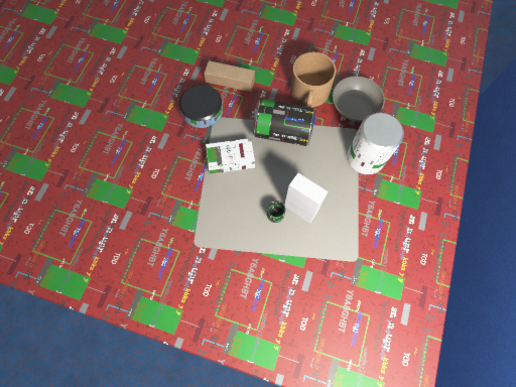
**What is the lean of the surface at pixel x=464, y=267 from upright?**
0 deg.

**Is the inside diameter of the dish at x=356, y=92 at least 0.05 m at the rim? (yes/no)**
Yes.

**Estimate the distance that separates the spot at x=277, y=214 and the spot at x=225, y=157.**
0.14 m.

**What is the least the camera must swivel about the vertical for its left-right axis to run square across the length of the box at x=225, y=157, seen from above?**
80 deg.

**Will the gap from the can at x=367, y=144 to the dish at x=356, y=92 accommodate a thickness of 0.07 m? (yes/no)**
No.

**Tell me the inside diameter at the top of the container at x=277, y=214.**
0.03 m.

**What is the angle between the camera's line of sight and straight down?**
21 deg.

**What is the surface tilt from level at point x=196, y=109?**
0 deg.

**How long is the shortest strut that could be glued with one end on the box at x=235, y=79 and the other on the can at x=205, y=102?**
0.03 m.

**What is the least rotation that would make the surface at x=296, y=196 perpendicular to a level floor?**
1 deg.

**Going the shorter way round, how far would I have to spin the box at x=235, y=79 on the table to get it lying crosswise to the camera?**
14 deg.

